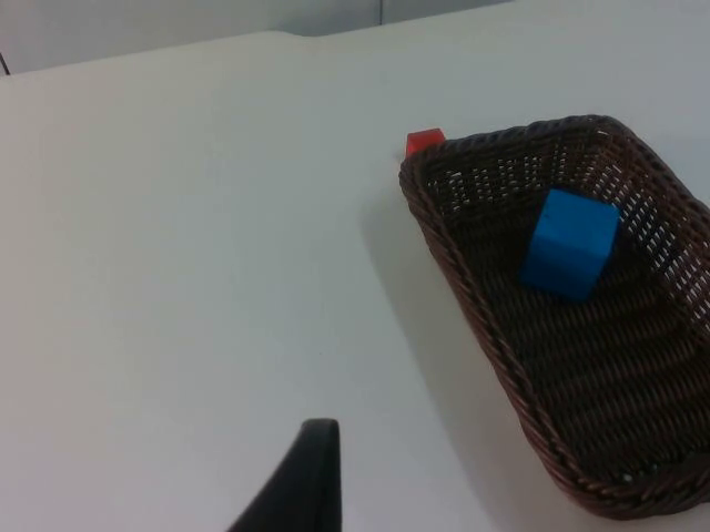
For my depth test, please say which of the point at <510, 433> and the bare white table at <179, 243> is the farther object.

the bare white table at <179, 243>

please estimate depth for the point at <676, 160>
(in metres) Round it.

roughly 0.61 metres

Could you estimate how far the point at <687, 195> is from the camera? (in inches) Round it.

roughly 19 inches

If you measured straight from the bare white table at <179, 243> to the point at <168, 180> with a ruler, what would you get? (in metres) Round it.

roughly 0.08 metres

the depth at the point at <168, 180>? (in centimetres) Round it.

roughly 59 centimetres

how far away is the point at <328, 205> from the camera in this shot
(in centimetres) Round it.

roughly 57 centimetres

